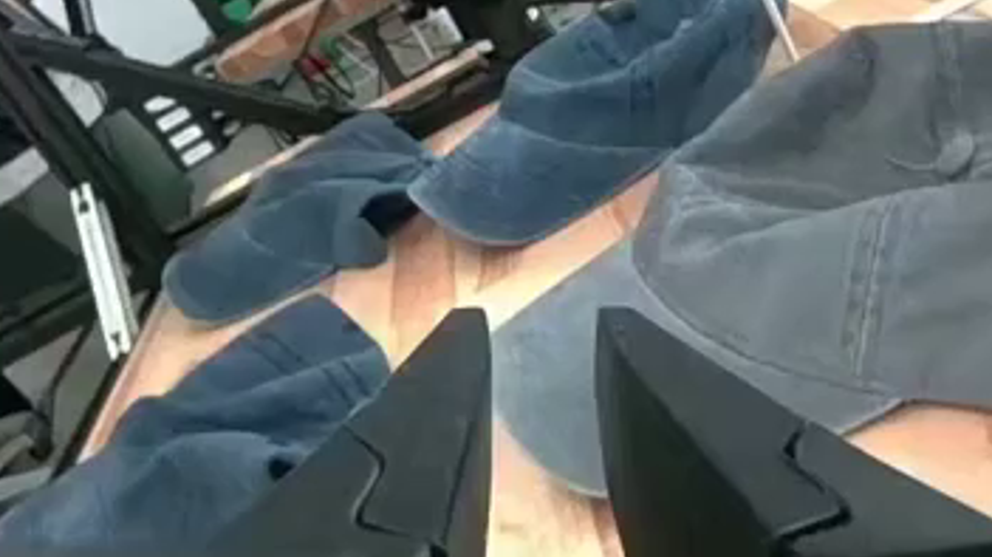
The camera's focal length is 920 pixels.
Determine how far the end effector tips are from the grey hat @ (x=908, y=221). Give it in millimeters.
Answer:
approx. 217 mm
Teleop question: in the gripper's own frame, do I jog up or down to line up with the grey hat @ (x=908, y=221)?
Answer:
down
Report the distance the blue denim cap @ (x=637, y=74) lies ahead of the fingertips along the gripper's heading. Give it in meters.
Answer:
approx. 0.401 m
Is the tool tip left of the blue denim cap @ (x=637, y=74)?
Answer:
yes
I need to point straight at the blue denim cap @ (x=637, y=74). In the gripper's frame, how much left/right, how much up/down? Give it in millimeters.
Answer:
80 mm right, 55 mm down
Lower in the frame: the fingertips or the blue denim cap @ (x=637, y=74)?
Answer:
the fingertips
